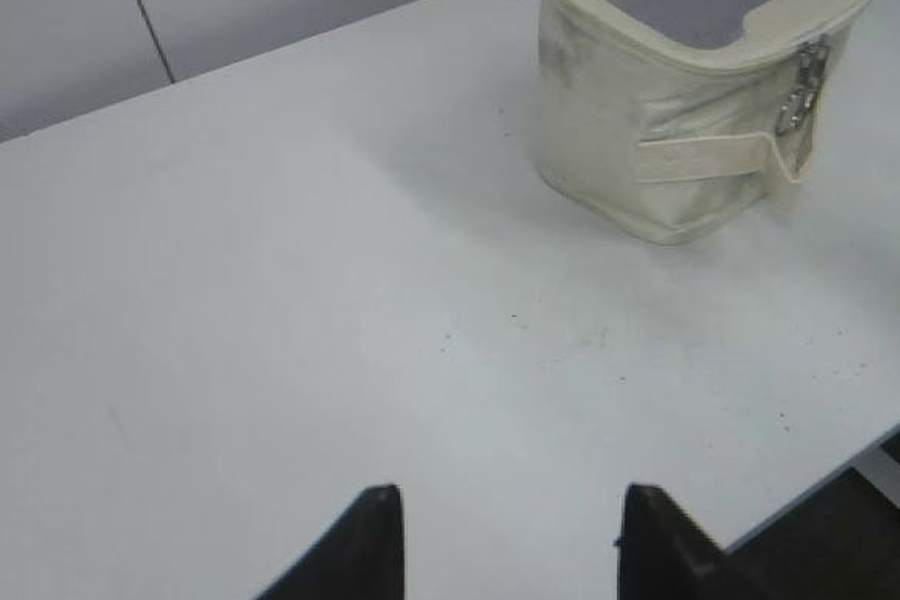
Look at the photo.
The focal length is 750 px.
Distance from the claw tips to the bag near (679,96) is estimated at 33 centimetres.
